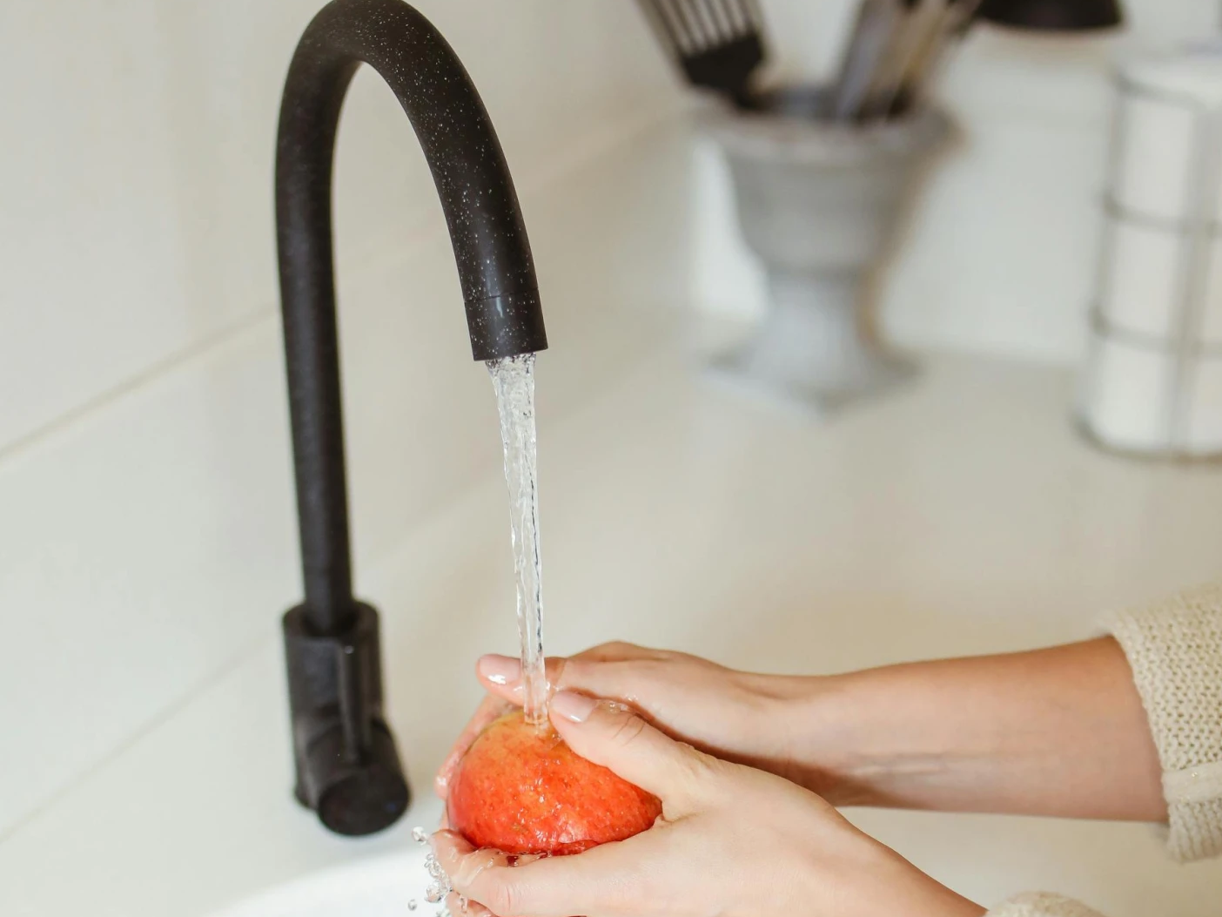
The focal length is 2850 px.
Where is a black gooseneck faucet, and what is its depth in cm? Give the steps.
Position in the image: (312, 357)
Edge pixels: (330, 830), (404, 1)
Span in the image = √((404 − 330)² + (830 − 1)²) = 832 px
Physical span ≈ 29.5 cm
Depth = focal length × physical span / span in the image = 2850 × 29.5 / 832 = 101.1 cm
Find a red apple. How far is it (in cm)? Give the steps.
Position in the image: (540, 792)
Edge pixels: (454, 774), (655, 817)
Span in the image = √((655 − 454)² + (817 − 774)²) = 206 px
Physical span ≈ 7.2 cm
Depth = focal length × physical span / span in the image = 2850 × 7.2 / 206 = 99.6 cm
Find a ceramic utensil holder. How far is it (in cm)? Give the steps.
Position in the image: (819, 240)
Edge pixels: (815, 407), (819, 89)
Span in the image = √((819 − 815)² + (407 − 89)²) = 318 px
Physical span ≈ 15.8 cm
Depth = focal length × physical span / span in the image = 2850 × 15.8 / 318 = 141.6 cm
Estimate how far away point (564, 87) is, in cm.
139.3
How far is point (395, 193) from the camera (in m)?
1.27
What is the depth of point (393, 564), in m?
1.31
